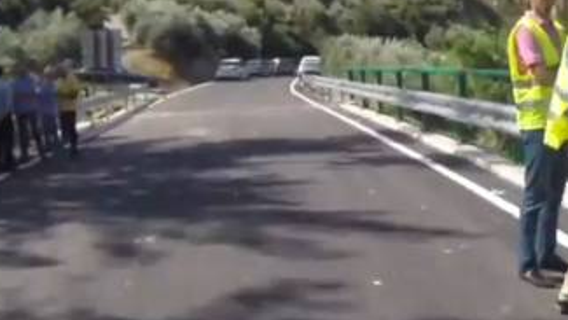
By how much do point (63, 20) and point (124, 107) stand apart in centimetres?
2472

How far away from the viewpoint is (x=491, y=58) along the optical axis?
32250 millimetres

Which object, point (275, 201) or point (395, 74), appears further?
point (395, 74)

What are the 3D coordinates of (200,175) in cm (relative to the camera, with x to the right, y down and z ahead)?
(-103, 19, 1937)

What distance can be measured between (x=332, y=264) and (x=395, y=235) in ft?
5.07

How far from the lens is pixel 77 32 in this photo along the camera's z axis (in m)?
64.8

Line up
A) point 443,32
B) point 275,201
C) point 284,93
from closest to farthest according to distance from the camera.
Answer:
1. point 275,201
2. point 284,93
3. point 443,32

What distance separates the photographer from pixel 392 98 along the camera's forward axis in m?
28.3

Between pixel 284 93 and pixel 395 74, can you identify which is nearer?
pixel 395 74

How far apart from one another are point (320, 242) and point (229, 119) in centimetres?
2240

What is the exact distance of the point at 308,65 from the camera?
6314cm

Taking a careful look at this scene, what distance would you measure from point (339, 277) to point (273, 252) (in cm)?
135

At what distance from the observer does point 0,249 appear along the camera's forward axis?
504 inches

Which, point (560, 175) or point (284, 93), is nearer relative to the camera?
point (560, 175)

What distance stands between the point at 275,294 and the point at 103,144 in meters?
18.2

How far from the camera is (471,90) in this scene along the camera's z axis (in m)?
25.2

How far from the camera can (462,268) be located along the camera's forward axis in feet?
35.8

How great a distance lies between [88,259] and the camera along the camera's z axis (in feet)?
39.3

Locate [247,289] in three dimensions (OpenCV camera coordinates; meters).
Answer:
(-0.24, 0.86, 10.41)

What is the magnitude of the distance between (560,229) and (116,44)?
46948 millimetres

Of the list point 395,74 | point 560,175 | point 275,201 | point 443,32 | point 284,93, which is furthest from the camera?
point 443,32

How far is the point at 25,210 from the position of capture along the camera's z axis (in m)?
15.9

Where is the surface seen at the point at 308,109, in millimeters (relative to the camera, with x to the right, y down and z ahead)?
(598, -1250, 39099)
